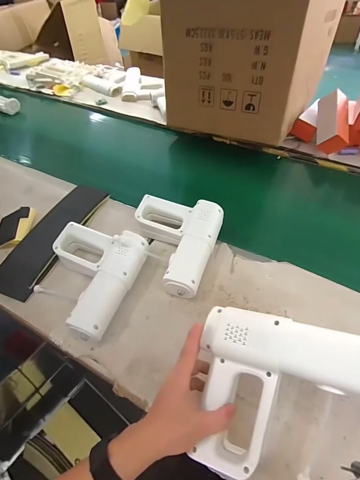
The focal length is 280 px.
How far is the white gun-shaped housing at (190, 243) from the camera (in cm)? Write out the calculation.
Opposite edges: (178, 204), (178, 297)
Actual size ≈ 19.5 cm
Size in the image = 297 - 204 = 93 px
Distance = focal length · actual size / size in the image = 280 · 19.5 / 93 = 58.7 cm
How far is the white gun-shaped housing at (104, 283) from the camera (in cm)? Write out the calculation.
Opposite edges: (130, 231), (73, 329)
Actual size ≈ 22.0 cm
Size in the image = √((130 - 73)² + (329 - 231)²) = 113 px
Distance = focal length · actual size / size in the image = 280 · 22.0 / 113 = 54.5 cm
